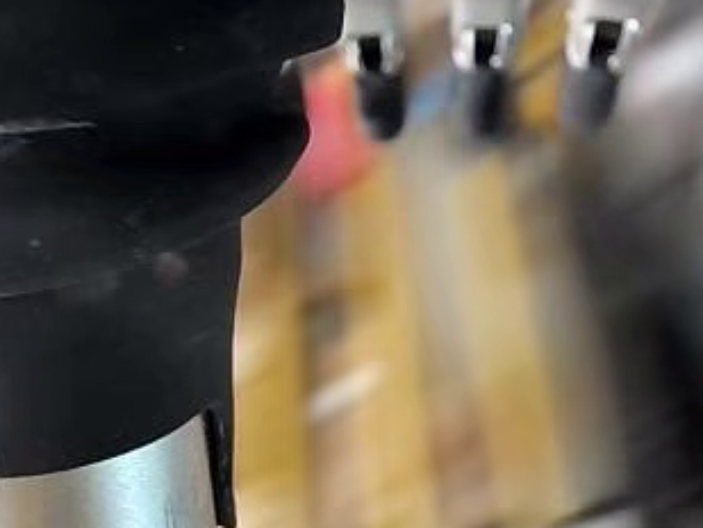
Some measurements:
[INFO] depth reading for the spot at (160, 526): 0.073 metres.
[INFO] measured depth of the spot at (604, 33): 0.145 metres.
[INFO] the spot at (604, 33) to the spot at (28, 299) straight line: 0.130 metres.
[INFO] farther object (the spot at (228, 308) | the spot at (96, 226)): The spot at (228, 308).
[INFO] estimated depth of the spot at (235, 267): 0.076 metres.
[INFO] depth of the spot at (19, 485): 0.066 metres.
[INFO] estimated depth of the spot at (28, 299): 0.060 metres.
